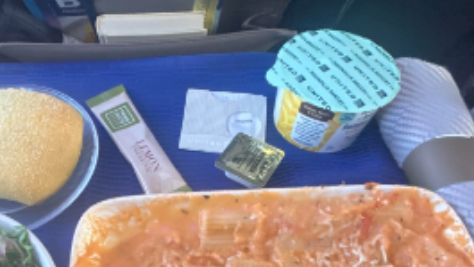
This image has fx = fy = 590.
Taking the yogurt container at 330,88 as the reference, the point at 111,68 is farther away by 97 millimeters.
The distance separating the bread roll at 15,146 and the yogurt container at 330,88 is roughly 202 millimeters.
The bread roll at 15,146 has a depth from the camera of 374 millimeters.
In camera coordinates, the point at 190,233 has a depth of 373 millimeters.
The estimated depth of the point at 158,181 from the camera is 408 millimeters.
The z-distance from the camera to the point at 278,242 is 367 millimeters.
